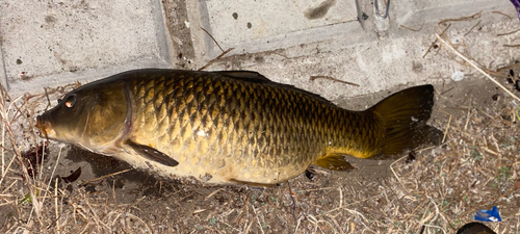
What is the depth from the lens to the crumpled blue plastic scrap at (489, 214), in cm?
243.3
